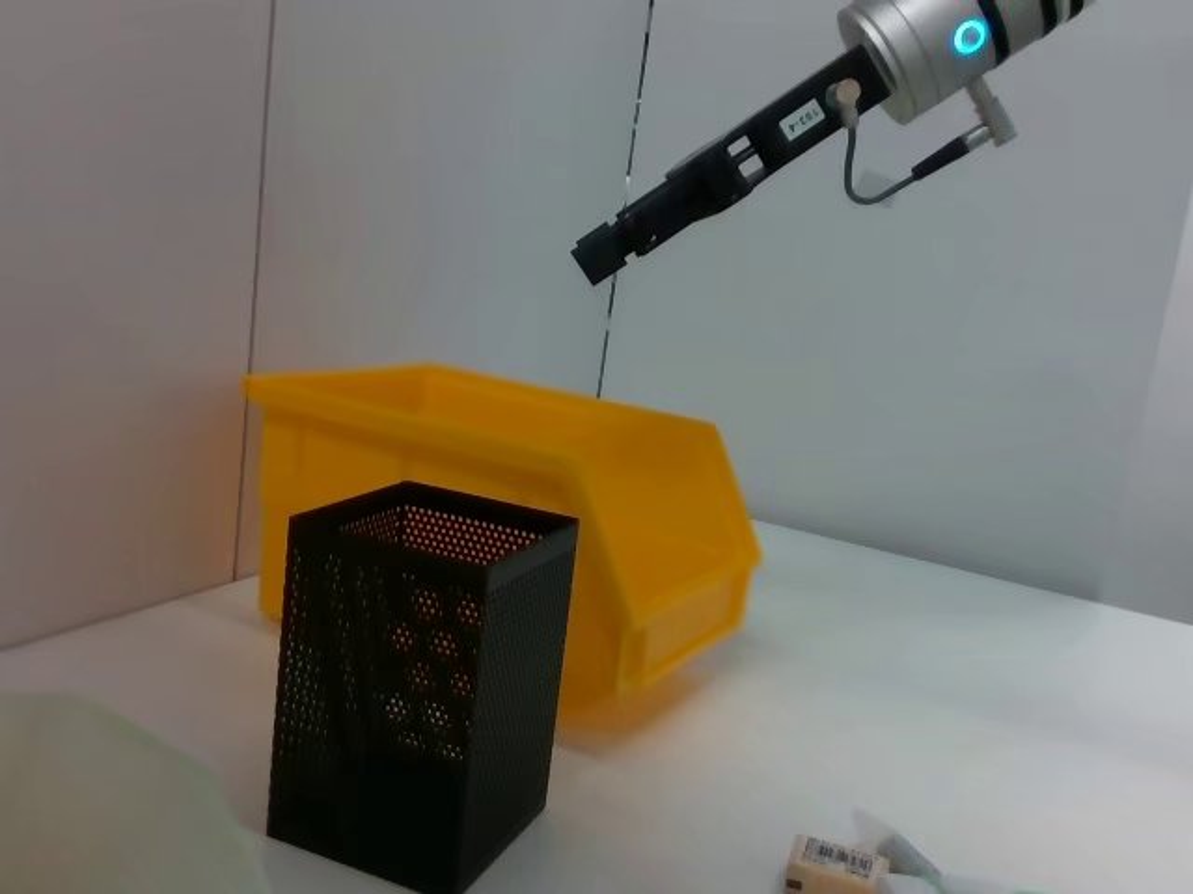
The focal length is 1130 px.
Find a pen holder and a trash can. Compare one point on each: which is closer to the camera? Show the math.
Pen holder: pixel (422, 690), depth ≈ 34.4 cm
Trash can: pixel (502, 483), depth ≈ 46.6 cm
Compare the depths: 34.4 < 46.6
Answer: pen holder
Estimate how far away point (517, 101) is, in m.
0.768
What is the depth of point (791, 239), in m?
0.874
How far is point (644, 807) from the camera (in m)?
0.426
